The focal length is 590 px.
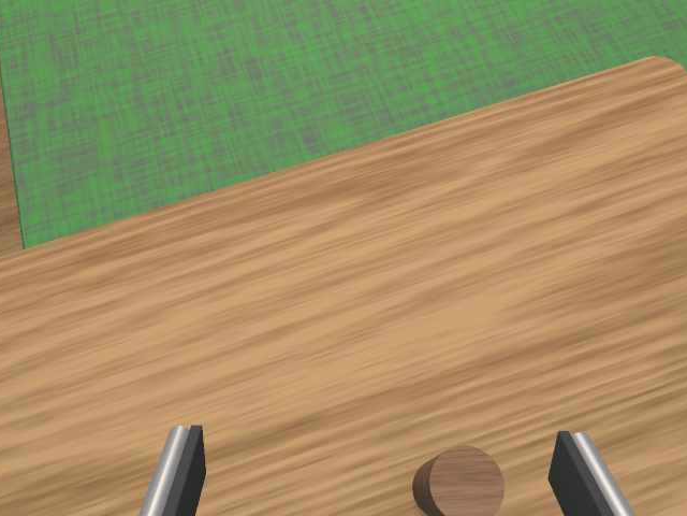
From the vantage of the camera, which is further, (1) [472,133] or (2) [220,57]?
(2) [220,57]

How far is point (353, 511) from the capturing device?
10.24 inches

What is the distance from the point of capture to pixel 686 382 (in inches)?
10.99

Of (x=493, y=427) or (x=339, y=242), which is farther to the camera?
(x=339, y=242)

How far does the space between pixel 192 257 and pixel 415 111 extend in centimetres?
15.1

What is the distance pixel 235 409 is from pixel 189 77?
0.656 ft

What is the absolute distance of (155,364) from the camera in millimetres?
287

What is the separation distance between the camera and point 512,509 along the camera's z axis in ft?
0.851

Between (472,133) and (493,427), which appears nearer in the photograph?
(493,427)

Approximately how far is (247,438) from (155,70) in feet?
0.741

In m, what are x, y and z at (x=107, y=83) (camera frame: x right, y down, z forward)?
(-0.143, -0.106, 0.354)

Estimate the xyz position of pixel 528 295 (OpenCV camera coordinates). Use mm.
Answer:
(92, 18, 297)

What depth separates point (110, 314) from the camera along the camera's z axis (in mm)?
297

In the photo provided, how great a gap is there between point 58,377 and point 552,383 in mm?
238

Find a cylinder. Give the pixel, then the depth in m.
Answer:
[459,484], 0.202 m

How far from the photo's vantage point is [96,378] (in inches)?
11.21

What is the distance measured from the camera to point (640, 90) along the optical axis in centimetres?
34.3

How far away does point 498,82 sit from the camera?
1.141ft
